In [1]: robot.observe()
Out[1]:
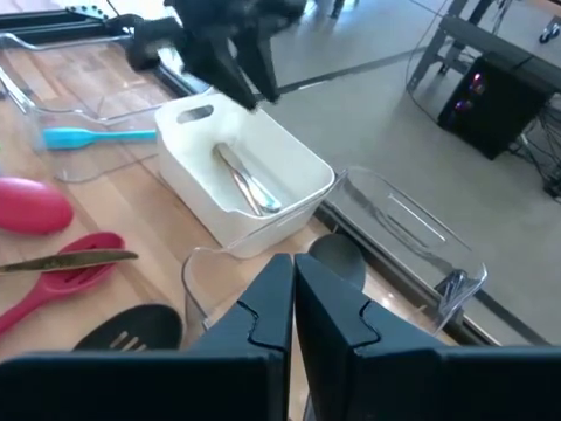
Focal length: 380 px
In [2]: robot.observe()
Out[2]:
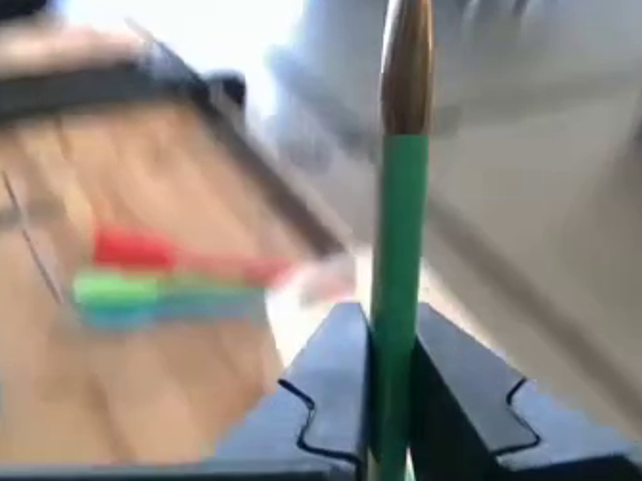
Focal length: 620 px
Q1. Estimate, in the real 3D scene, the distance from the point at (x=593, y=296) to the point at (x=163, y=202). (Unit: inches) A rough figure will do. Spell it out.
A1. Sixty-nine inches.

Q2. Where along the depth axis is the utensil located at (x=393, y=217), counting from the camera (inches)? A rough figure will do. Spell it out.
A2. Three inches.

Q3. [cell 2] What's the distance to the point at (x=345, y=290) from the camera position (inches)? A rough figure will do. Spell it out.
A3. Nineteen inches.

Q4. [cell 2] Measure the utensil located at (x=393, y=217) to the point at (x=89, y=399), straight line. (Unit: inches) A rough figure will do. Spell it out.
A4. Sixteen inches.

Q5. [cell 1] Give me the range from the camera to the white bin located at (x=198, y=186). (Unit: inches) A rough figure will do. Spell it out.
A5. Sixteen inches.

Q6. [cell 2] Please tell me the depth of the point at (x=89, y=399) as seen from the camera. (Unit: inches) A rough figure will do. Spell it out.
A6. Seventeen inches.

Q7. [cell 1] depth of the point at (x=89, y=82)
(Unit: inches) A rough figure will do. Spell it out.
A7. Twenty-three inches.

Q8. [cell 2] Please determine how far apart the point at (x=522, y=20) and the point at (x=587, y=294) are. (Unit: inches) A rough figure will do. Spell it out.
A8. Eighty-two inches.

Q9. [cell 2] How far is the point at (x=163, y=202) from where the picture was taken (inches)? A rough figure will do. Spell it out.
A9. Twenty-three inches.

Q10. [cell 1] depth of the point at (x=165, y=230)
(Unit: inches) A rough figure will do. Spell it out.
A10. Seventeen inches.

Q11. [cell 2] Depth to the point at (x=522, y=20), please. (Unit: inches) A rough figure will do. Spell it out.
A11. One hundred thirty-seven inches.

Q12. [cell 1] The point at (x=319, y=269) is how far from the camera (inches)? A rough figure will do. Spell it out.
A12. Four inches.

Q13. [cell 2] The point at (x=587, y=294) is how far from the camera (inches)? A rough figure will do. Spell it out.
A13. Seventy-eight inches.

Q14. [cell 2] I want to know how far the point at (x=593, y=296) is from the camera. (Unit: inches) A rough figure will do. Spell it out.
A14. Seventy-eight inches.

